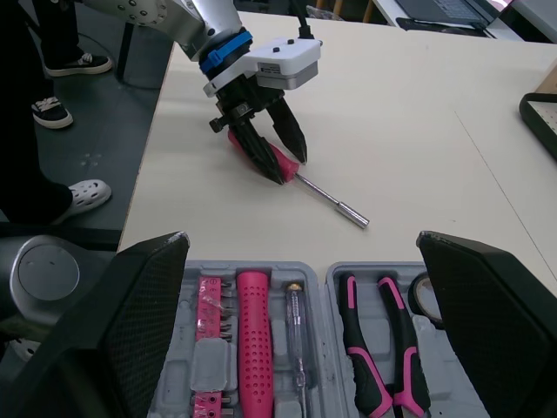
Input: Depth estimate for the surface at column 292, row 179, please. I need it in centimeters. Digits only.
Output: 34.8
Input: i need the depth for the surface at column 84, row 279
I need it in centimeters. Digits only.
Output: 34.8
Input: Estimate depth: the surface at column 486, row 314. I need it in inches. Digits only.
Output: 2.8
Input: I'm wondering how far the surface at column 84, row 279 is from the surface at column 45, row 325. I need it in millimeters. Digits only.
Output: 53
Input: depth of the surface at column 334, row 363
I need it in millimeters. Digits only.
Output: 223
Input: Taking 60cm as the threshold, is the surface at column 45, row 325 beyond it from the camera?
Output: no
